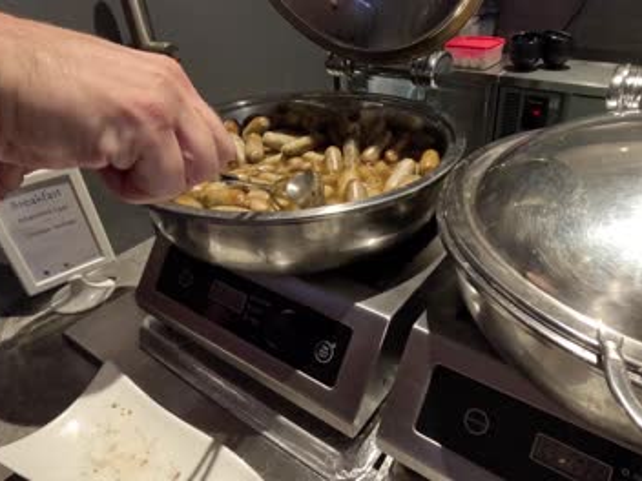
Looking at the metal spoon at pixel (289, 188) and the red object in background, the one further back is the red object in background.
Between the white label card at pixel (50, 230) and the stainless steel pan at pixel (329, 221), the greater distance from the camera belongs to the white label card.
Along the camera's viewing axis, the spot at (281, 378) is 658 millimeters out.
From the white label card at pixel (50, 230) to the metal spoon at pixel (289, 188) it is 499 millimeters.
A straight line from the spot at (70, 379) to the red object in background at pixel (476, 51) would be 883 millimeters long.
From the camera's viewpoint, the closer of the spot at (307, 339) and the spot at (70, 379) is the spot at (307, 339).
